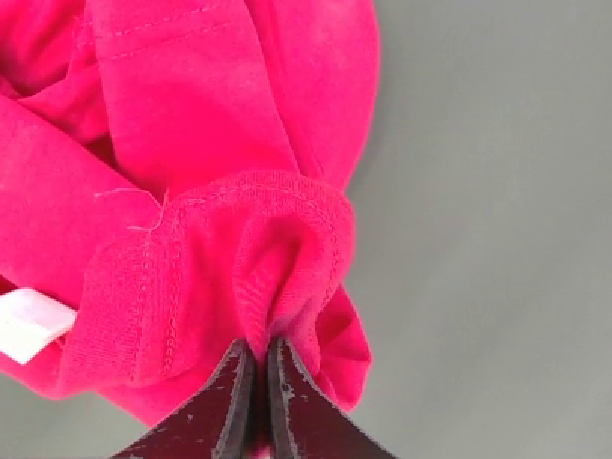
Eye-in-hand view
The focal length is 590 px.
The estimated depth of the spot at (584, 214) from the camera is 0.291 meters.
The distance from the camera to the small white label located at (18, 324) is 0.177 meters.
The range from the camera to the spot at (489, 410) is 0.298 meters.
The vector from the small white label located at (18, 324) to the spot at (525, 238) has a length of 0.223 meters.
